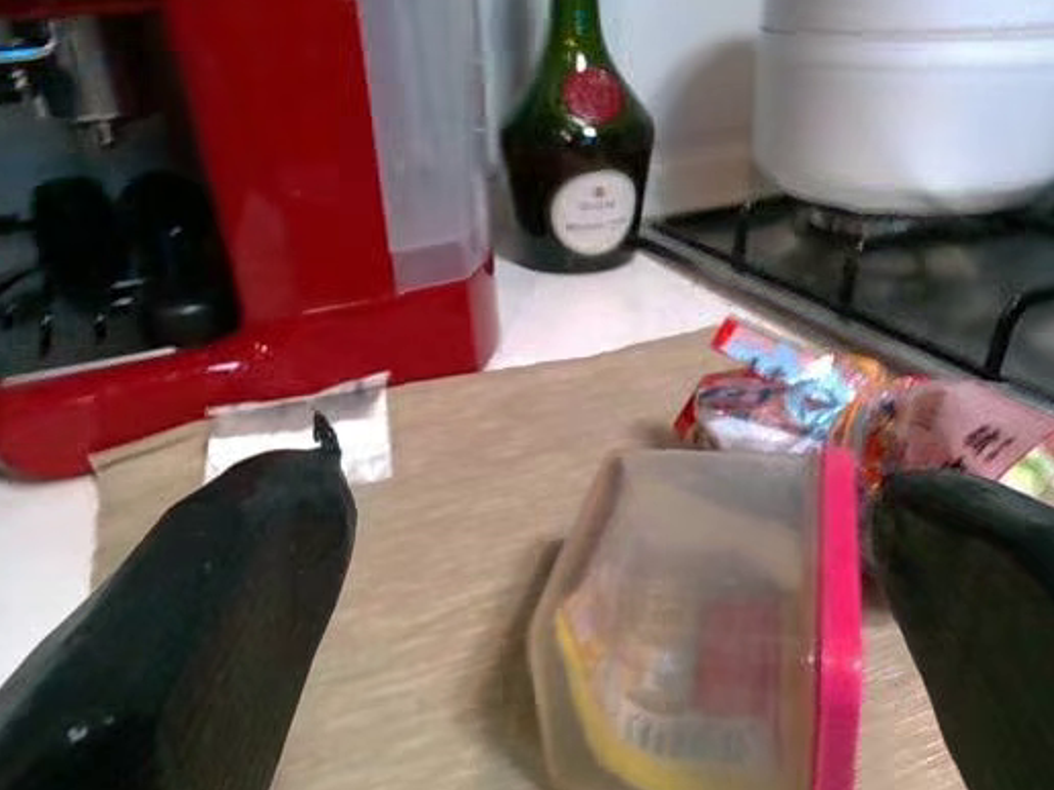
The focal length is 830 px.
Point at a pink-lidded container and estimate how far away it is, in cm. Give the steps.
Location: (695, 635)
Opposite edges: (532, 664), (861, 659)
Apparent size = √((861 - 532)² + (664 - 659)²) = 329 px
Physical size ≈ 7.0 cm
Depth = focal length × physical size / apparent size = 830 × 7.0 / 329 = 17.7 cm
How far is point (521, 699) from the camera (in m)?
0.223
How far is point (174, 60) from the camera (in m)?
0.309
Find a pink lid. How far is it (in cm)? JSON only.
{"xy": [836, 521], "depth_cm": 18.9}
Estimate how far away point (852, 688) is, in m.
0.153
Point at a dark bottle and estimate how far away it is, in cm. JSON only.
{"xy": [579, 135], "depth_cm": 49.7}
